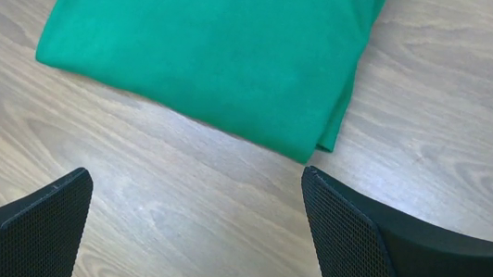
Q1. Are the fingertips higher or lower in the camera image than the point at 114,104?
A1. lower

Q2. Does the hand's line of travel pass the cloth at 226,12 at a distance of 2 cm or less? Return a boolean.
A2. false

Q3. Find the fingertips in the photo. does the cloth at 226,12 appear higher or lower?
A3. higher

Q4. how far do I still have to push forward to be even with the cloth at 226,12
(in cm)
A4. 18.1 cm

